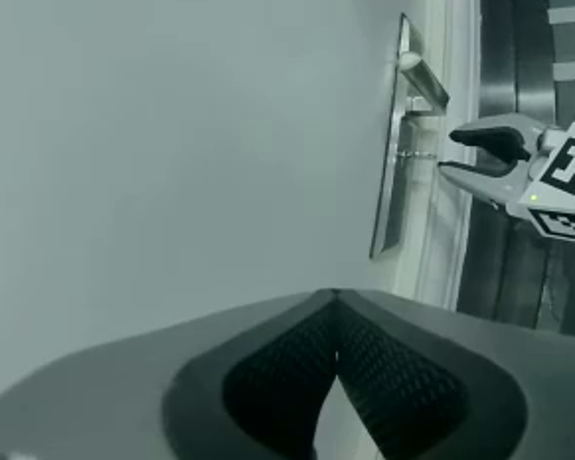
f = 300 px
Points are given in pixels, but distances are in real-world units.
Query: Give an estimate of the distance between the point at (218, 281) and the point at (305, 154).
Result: Roughly 123 millimeters
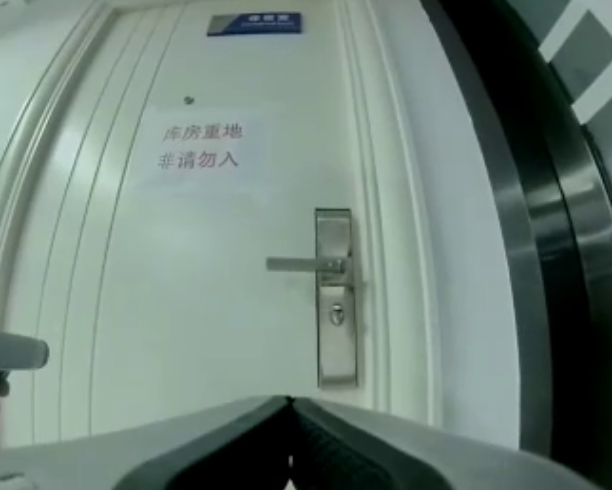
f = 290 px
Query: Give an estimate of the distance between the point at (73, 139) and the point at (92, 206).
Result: Roughly 234 millimeters
